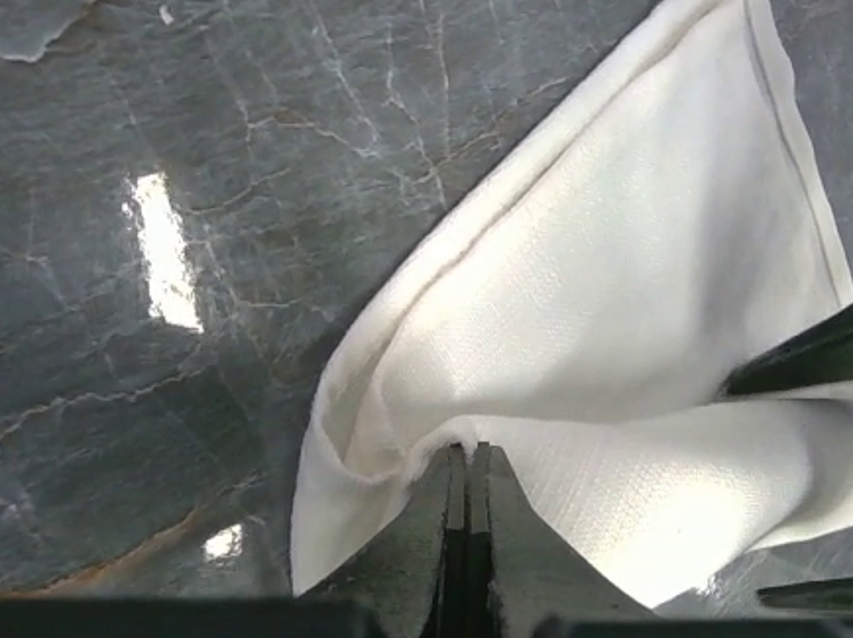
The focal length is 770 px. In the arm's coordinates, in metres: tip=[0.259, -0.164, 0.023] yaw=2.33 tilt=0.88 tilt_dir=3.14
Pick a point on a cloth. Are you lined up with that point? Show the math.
Cloth: at (649, 244)
Where the gripper would land if lowered straight down: (421, 443)
Gap right in the picture ≈ 0.072 m
Gap up in the picture ≈ 0.035 m
Picture right, in the arm's axes = (cos(yaw), sin(yaw)) = (cos(2.33), sin(2.33)) = (-0.688, 0.725)
Picture up, in the arm's axes = (-sin(yaw), cos(yaw)) = (-0.725, -0.688)
Move = gap right × picture right + gap up × picture up = 0.072 × (-0.688, 0.725) + 0.035 × (-0.725, -0.688) = (-0.075, 0.028) m
Goal = tip + move = (0.259, -0.164) + (-0.075, 0.028) = (0.184, -0.136) m
Length of the move = √((-0.075)² + 0.028²) = 0.080 m
Lined up (within 0.02 m)? 0.080 ≥ 0.02, so no
